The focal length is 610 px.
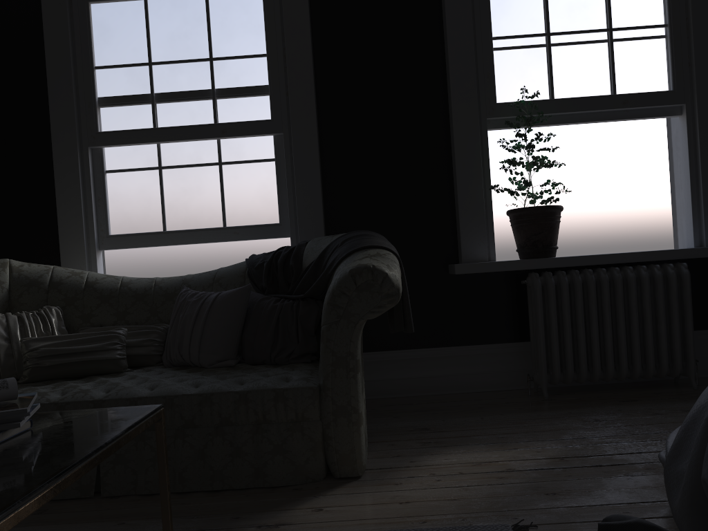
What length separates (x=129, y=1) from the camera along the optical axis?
4277 millimetres

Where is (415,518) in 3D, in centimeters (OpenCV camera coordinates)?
(22, 88, 223)

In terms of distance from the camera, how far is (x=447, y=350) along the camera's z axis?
14.3ft

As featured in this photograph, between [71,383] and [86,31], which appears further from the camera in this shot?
[86,31]

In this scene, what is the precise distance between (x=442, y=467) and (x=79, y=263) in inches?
114

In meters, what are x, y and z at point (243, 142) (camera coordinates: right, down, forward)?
(-0.78, -0.96, 4.33)

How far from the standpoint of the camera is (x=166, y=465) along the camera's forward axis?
5.89 feet

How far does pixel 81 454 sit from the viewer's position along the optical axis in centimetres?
132

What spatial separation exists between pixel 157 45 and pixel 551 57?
2.73m

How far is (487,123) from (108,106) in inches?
104

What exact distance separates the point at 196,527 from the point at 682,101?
4.04m

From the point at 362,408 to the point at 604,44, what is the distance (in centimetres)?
314

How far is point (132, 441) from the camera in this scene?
108 inches

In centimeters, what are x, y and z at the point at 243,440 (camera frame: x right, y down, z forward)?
(-49, 72, 271)

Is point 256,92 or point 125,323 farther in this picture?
point 256,92

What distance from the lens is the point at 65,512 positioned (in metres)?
2.55

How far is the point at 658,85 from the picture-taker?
13.9 ft

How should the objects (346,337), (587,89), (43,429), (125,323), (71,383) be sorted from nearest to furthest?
(43,429) → (346,337) → (71,383) → (125,323) → (587,89)

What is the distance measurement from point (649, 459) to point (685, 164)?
2.44 meters

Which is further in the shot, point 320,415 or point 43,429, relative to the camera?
point 320,415

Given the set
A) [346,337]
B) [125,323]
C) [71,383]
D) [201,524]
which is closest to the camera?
[201,524]

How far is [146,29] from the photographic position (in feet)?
14.0

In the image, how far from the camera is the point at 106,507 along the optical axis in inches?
101
